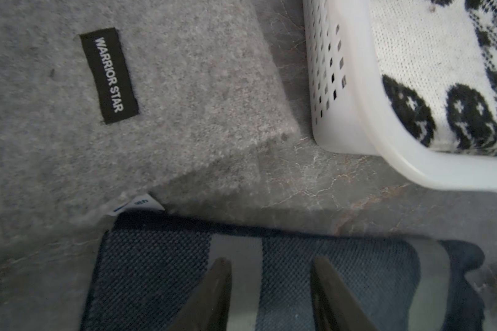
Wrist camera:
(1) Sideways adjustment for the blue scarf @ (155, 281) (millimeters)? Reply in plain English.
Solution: Measured left/right from the fingertips, the blue scarf @ (155, 281) sits 60 millimeters left.
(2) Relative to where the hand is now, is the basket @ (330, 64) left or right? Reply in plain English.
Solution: Compared with the jaws, the basket @ (330, 64) is off to the right.
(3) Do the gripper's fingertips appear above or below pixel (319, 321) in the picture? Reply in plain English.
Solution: In the picture, the gripper's fingertips are above pixel (319, 321).
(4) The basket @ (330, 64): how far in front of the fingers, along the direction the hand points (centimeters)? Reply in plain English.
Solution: Counting only the direction the gripper points, the basket @ (330, 64) is ahead of the jaw tips by 8.1 centimeters.
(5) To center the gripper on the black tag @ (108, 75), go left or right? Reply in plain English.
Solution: To center on the black tag @ (108, 75), the arm must translate left.
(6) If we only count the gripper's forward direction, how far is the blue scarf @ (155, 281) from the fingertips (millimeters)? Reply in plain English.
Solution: The gripper's remaining advance to be level with the blue scarf @ (155, 281) is 8 millimeters.
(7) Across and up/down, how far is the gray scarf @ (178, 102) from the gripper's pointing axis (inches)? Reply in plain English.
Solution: The in-plane displacement from the gripper axis to the gray scarf @ (178, 102) amounts to 1.9 inches left and 2.3 inches up.
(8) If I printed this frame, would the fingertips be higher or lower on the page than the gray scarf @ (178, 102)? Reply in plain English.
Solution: The fingertips are lower in the frame.
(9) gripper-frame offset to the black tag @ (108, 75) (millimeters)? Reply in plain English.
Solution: In the end effector's own frame, reaching the black tag @ (108, 75) takes a move of 83 millimeters left, 72 millimeters up and 51 millimeters forward.
